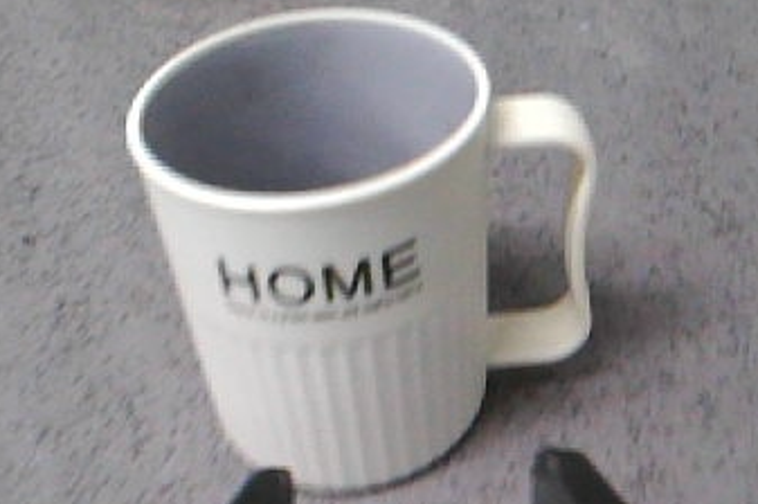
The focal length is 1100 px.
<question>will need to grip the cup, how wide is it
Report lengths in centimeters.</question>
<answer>9.9 centimeters.</answer>
